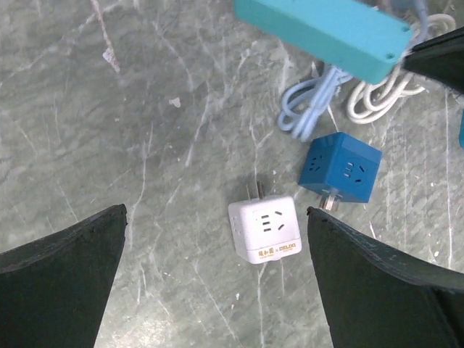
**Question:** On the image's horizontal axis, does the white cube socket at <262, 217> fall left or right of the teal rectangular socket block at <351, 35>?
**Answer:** Left

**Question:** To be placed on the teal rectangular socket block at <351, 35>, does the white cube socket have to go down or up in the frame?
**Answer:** Up

